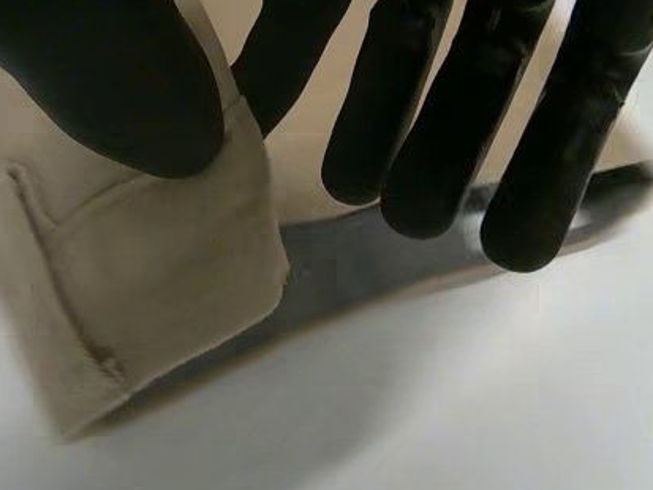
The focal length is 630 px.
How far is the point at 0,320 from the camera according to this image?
180 millimetres

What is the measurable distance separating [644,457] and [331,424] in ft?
0.439

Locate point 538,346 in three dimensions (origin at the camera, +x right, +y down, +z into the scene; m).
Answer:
(0.086, 0.041, 0.252)

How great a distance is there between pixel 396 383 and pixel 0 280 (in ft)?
0.429

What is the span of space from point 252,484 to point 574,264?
18.0 centimetres

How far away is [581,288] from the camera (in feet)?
0.910

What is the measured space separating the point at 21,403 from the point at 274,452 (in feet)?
0.242

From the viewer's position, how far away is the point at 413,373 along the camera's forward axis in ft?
0.733

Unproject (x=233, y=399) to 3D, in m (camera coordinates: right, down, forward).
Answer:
(-0.029, 0.048, 0.194)

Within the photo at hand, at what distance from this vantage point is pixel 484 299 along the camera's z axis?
0.828 ft

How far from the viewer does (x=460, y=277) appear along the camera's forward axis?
0.252 metres

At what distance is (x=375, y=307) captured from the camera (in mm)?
230

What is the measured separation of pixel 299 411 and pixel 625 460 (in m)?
0.135

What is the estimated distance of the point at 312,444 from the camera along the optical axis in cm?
19.6

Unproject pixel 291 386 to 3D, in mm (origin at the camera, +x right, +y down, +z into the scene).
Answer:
(-11, 46, 203)

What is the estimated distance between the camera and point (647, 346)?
0.904 feet

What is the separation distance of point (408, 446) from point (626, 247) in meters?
0.166

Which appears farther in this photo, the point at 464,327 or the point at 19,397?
the point at 464,327

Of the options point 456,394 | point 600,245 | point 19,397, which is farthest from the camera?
point 600,245

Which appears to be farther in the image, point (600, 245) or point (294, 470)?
point (600, 245)

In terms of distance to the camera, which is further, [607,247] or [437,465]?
[607,247]

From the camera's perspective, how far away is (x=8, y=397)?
17.2cm

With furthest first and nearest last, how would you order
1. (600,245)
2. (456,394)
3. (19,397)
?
(600,245), (456,394), (19,397)
